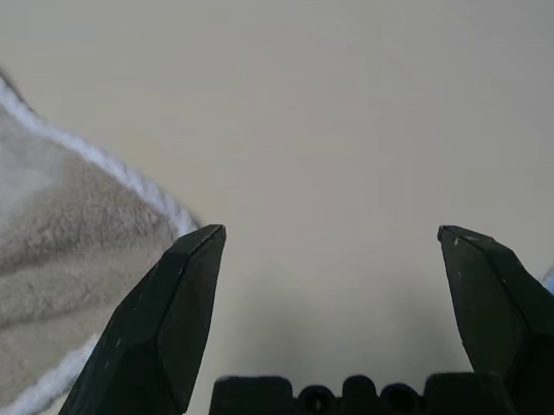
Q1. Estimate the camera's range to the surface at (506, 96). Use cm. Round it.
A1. Close to 30 centimetres.

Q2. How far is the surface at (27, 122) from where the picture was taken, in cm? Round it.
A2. Estimated at 22 centimetres.

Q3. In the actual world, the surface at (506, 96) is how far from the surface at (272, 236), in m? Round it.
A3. About 0.22 metres, straight-line.

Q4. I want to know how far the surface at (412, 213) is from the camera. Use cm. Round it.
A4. It's 23 centimetres away.

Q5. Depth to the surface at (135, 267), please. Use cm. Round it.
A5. Approximately 19 centimetres.

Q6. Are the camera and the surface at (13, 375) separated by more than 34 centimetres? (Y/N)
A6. N

